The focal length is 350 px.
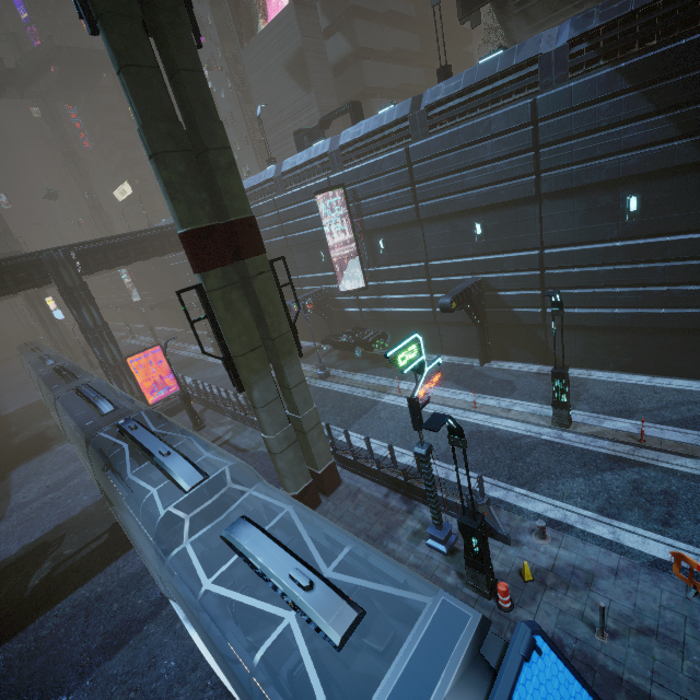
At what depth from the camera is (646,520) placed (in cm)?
964

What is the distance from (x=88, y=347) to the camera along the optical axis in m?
54.6

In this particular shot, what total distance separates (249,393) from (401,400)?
379 inches

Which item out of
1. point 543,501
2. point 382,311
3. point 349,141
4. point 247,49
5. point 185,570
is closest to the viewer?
point 185,570

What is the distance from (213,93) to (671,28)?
48.0 m

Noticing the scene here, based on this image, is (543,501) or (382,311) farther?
(382,311)

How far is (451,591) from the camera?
9.20m

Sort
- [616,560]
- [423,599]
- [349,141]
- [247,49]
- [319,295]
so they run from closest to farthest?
[423,599], [616,560], [349,141], [319,295], [247,49]

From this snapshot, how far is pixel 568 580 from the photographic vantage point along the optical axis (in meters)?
8.76

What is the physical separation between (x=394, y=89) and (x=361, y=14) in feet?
22.2

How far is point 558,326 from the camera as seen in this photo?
17.0 m

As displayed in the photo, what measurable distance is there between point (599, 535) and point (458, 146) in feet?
52.9

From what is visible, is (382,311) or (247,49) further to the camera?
(247,49)

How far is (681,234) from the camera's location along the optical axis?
505 inches

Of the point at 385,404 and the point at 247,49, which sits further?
the point at 247,49

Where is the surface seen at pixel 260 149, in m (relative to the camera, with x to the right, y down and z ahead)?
(-11.30, -25.45, 44.38)

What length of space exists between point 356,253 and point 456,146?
8977mm

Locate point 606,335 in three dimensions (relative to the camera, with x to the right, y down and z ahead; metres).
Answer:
(11.56, -0.67, 15.78)

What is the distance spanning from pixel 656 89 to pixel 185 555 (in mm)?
20779

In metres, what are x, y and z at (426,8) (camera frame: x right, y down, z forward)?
(8.82, -39.67, 40.62)

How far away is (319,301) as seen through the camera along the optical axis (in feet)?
85.9

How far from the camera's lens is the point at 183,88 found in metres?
8.69

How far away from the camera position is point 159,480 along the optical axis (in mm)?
11531
